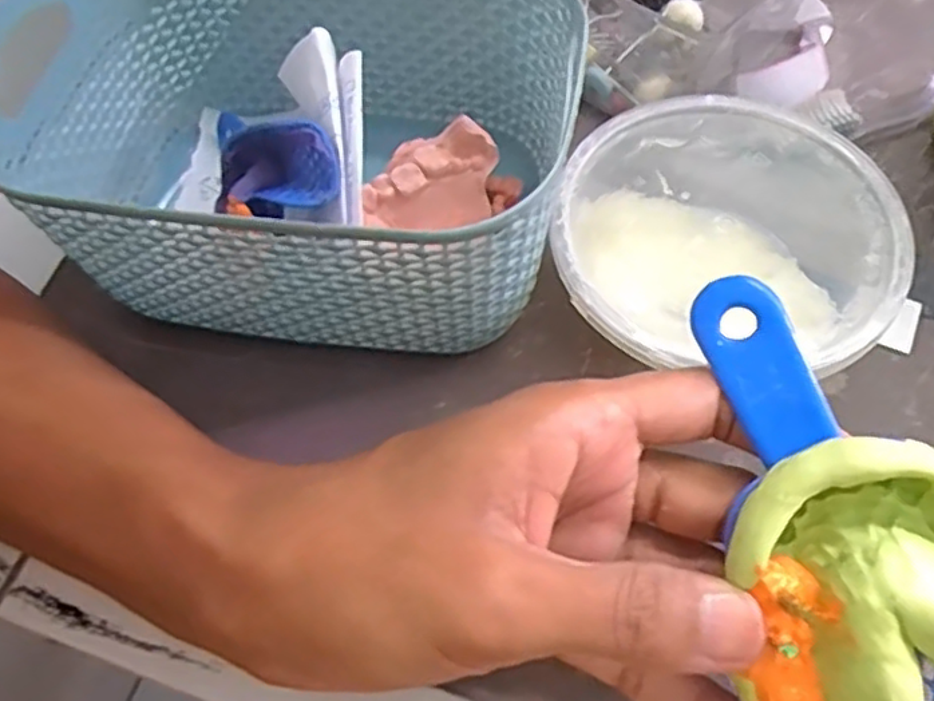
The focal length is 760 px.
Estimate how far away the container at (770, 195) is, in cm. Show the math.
Edges: (550, 239), (915, 242)
True size ≈ 12.0 cm
Size in the image = √((915 − 550)² + (242 − 239)²) = 365 px
Distance = focal length × true size ÷ size in the image = 760 × 12.0 ÷ 365 = 25.0 cm
